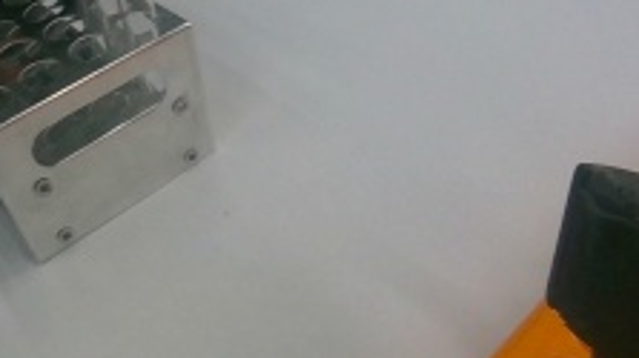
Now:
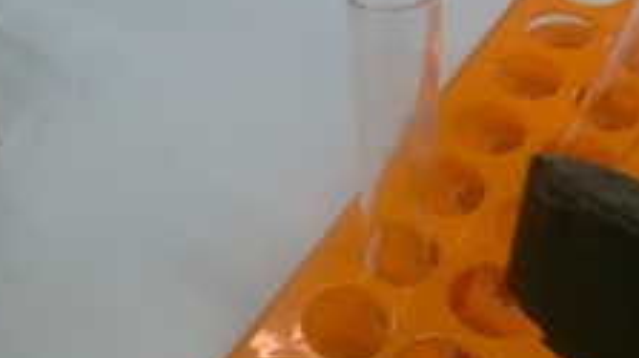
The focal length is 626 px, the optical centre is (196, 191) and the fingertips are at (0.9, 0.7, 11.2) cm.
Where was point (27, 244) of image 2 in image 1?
[247, 242]
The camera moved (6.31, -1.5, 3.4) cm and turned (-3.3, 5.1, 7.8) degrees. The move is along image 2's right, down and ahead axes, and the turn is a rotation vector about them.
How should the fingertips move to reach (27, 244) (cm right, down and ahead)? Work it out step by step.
In image 1: (247, 242)
Lens distortion: small
Without the rotation = (247, 242) rotated by (3.3, -5.1, -7.8) degrees = (195, 202)
Parallax in x = 195 - 27 = 168 px
Pixels from centre = 195 - 196 = -1 px
Depth = (focal length × move right - pixels from centre × move ahead) / parallax = (626 × 6.31 - (-1) × 3.4) / 168 = (3950.06 - (-3.4)) / 168 = 3953.46 / 168 = 23.5 cm
Right of the camera = (x - centre x) × depth / focal length = (27 - 196) × 23.5 / 626 = -6.3 cm
Down from the camera = (y - centre y) × depth / focal length = (244 - 191) × 23.5 / 626 = 2.0 cm
From the fingertips = (right, down, depth) - fingertips = (-6.3, 2.0, 23.5) - (0.9, 0.7, 11.2) = (-7.2, 1.3, 12.3) cm
Would closing now pinch that exact spot? no
